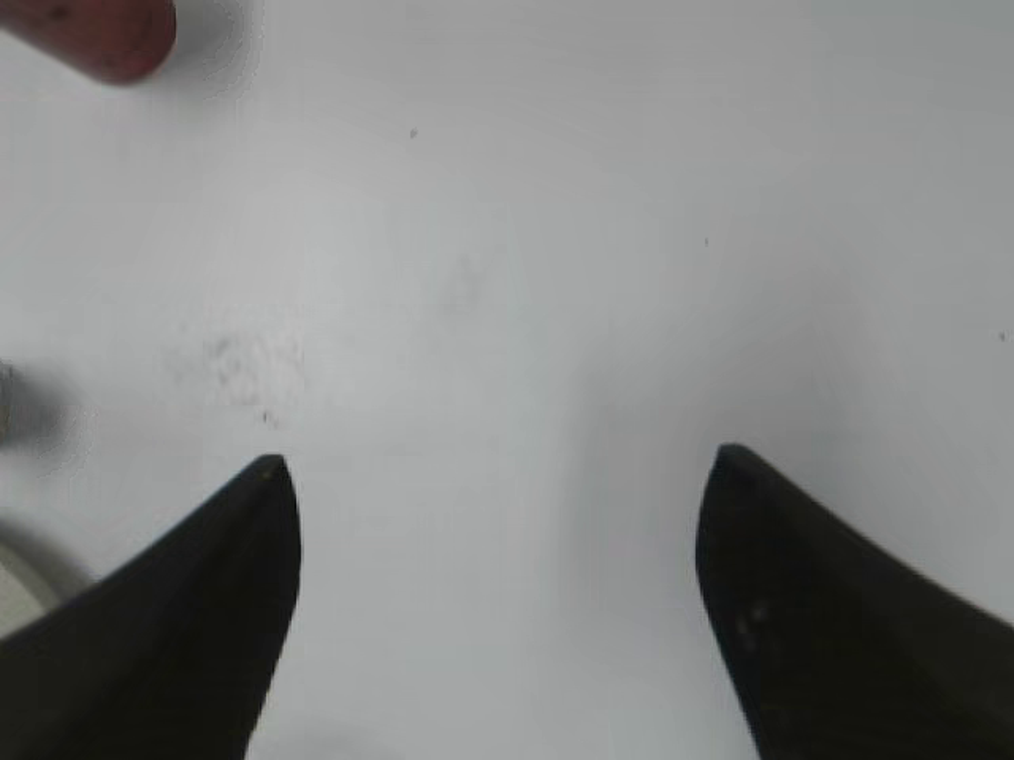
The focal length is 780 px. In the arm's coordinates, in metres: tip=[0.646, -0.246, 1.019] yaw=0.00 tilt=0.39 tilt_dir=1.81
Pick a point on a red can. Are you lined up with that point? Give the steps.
Red can: at (118, 40)
Going straight down, the gripper lands at: (542, 377)
Offset right in the image ~ -0.183 m
Offset up in the image ~ 0.149 m
Image right, in the arm's axes = (cos(yaw), sin(yaw)) = (cos(0.00), sin(0.00)) = (1.000, 0.000)
Image up, in the arm's axes = (-sin(yaw), cos(yaw)) = (0.000, 1.000)
Move = offset right * image right + offset up * image up = -0.183 * (1.000, 0.000) + 0.149 * (0.000, 1.000) = (-0.183, 0.149) m
New position = tip + move = (0.646, -0.246) + (-0.183, 0.149) = (0.463, -0.097) m
Length of the move = sqrt((-0.183)**2 + 0.149**2) = 0.236 m
Lined up (within 0.02 m)? 0.236 >= 0.02, so no
